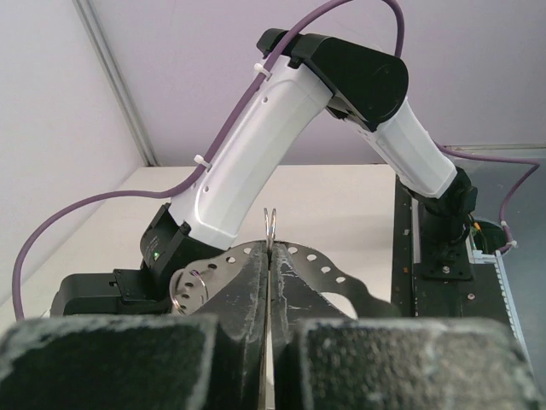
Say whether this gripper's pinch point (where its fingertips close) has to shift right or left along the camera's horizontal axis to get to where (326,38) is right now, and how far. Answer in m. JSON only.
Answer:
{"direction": "right", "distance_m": 0.043}

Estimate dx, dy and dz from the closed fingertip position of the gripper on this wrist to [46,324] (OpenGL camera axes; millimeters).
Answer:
(-21, 7, 115)

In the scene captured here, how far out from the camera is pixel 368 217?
707 mm

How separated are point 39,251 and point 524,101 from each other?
1.061m

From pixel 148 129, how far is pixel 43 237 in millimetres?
408

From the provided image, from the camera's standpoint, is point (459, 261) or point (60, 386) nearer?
point (60, 386)

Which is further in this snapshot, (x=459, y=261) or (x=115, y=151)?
(x=115, y=151)

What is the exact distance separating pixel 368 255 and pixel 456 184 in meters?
0.190

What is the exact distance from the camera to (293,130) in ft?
1.090

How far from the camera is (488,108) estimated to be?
77.4 centimetres

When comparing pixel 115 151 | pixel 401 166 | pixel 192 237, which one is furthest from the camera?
pixel 115 151

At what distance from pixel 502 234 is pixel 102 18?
0.969m

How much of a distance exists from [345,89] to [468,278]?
0.380 m

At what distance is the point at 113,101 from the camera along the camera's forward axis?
968mm

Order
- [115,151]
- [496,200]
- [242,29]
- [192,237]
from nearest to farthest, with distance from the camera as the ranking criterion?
[192,237]
[496,200]
[242,29]
[115,151]

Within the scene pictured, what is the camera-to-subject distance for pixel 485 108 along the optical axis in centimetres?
77.6

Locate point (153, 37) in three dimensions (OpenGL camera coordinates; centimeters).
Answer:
(-28.6, 39.9, -87.1)

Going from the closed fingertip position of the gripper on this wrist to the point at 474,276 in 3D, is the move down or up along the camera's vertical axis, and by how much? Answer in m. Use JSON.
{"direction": "down", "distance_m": 0.089}

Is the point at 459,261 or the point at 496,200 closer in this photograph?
the point at 459,261

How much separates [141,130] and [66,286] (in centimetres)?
80.4

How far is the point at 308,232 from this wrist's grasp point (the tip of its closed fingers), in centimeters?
55.6

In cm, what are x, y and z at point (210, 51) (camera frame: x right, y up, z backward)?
(-14.7, 35.8, -85.7)

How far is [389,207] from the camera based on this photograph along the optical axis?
72.1 centimetres

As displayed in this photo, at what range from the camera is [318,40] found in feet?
0.952

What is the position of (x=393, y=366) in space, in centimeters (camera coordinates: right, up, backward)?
(1.0, -1.4, -3.2)

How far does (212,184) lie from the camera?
327mm

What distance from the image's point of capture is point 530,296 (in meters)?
0.505
